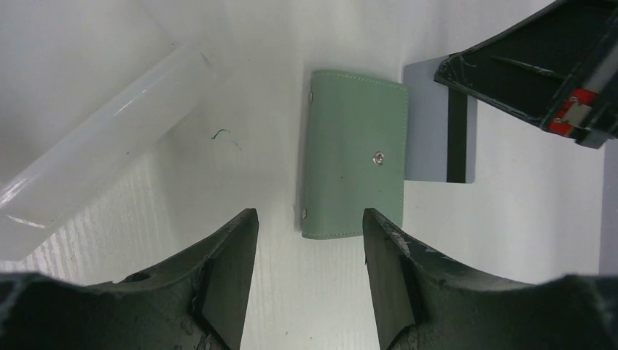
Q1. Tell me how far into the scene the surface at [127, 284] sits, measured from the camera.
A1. 6.8 cm.

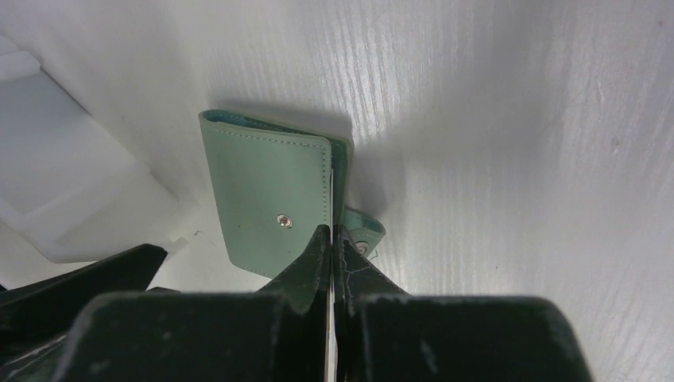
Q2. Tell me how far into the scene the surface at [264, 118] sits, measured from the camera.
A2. 17.6 cm.

